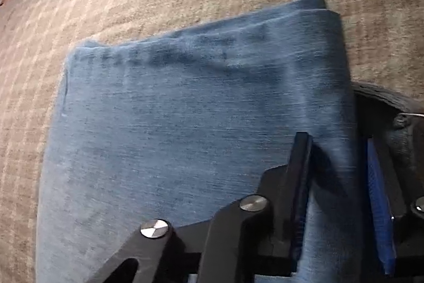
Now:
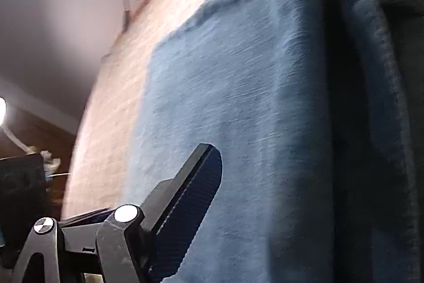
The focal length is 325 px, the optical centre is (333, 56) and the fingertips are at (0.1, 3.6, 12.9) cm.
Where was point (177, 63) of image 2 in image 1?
[119, 100]
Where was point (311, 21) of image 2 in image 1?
[353, 156]
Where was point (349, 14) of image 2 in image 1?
[378, 140]
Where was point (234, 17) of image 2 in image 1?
[220, 87]
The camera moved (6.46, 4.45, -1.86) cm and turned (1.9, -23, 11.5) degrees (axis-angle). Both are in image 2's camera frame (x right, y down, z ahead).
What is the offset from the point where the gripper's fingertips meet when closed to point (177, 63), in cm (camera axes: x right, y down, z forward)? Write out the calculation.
In image 1: (119, 100)
Lens distortion: too large to triangulate
Estimated depth ≈ 21.8 cm
Right of the camera ≈ -11.4 cm
Down from the camera ≈ 0.5 cm
Offset = (right, down, depth) - fingertips = (-11.4, 0.5, 21.8) - (0.1, 3.6, 12.9) = (-11.5, -3.1, 8.9) cm
Would the fingertips close on that exact spot? no
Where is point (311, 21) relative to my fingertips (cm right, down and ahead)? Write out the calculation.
In image 1: (353, 156)
Lens distortion: small
With the camera's turn undone = (353, 156) rotated by (-1.9, 23, -11.5) degrees = (520, 161)
Shift in x = 520 - 311 = 209 px
Pixels from centre = 520 - 333 = 187 px
Depth = (focal length * move right - pixels from centre * move ahead) / shift = (325 * 6.46 - 187 * (-1.86)) / 209 = (2099.5 - (-347.82)) / 209 = 2447.32 / 209 = 11.7 cm
Right of the camera = (x - centre x) * depth / focal length = (311 - 333) * 11.7 / 325 = -0.8 cm
Down from the camera = (y - centre y) * depth / focal length = (21 - 56) * 11.7 / 325 = -1.3 cm
Offset = (right, down, depth) - fingertips = (-0.8, -1.3, 11.7) - (0.1, 3.6, 12.9) = (-0.9, -4.9, -1.2) cm
Would the fingertips close on that exact spot? no
